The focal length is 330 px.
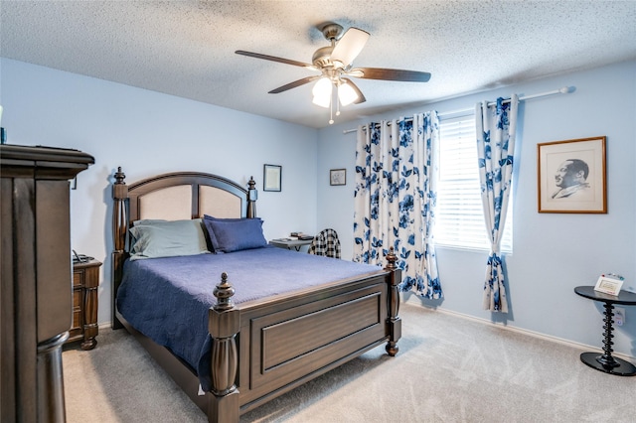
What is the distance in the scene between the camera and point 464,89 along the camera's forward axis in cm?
354

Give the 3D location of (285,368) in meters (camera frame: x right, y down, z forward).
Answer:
(-0.20, 0.97, 2.04)

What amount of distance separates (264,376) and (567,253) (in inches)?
114

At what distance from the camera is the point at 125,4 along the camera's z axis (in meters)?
2.07

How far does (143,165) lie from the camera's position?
3619 millimetres

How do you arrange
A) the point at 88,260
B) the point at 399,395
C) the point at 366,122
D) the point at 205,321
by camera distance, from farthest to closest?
the point at 366,122 > the point at 88,260 > the point at 399,395 > the point at 205,321

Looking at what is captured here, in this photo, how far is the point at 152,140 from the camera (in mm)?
3680

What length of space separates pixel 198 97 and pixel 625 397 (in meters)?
4.61

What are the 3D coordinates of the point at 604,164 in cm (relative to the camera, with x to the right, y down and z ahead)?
(246, -41, 284)

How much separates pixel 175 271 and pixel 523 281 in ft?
10.7

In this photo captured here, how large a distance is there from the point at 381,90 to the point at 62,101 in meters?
3.13

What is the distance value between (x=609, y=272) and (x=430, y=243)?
1573mm

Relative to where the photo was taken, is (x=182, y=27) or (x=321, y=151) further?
(x=321, y=151)

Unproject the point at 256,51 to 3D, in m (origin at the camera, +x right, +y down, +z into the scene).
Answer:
(-0.49, -1.30, 2.68)

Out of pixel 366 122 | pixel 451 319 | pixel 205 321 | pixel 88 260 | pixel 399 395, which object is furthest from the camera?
pixel 366 122

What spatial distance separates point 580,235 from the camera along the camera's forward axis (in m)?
2.98

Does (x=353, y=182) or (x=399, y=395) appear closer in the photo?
(x=399, y=395)

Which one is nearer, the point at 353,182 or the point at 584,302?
the point at 584,302

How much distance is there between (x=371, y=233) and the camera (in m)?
4.46

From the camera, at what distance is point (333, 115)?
4.61 m

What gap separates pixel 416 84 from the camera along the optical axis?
11.0ft

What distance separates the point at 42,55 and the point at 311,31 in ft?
7.62

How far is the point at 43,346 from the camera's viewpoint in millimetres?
543
